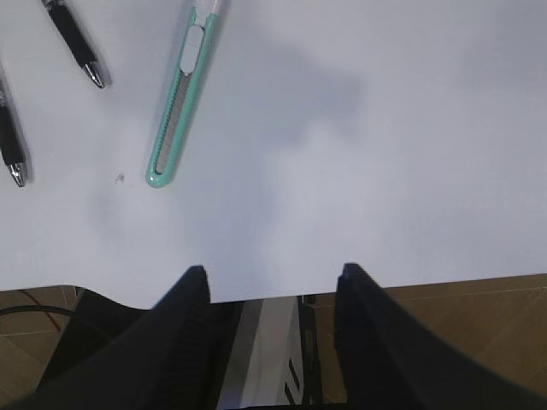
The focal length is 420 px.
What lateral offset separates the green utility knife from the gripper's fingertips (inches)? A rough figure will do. 2 in to the left.
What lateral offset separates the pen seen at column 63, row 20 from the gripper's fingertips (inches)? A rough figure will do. 5 in to the left.
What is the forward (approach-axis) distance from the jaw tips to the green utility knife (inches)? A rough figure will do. ~7 in.
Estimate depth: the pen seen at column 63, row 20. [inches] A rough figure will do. ~10 in.
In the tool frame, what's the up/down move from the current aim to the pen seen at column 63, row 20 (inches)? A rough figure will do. 2 in up.
